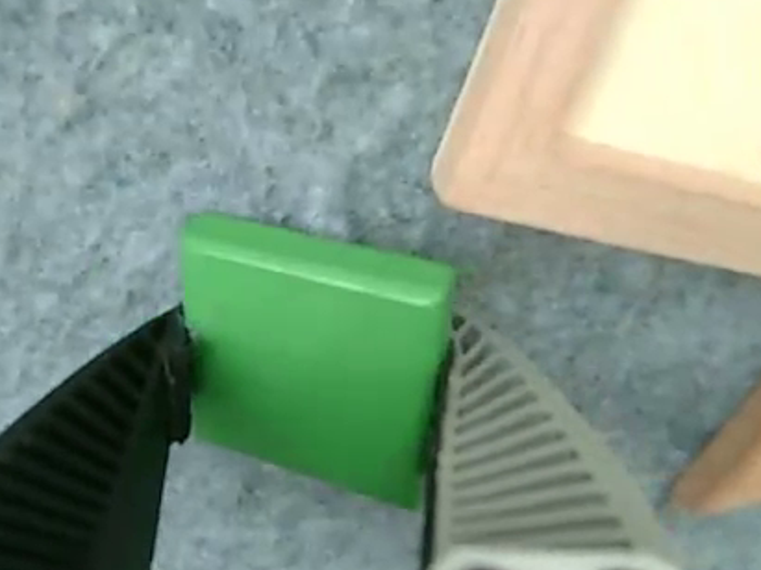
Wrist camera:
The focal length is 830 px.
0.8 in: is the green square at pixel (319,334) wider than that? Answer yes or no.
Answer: yes
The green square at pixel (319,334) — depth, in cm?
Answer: The depth is 10.8 cm.
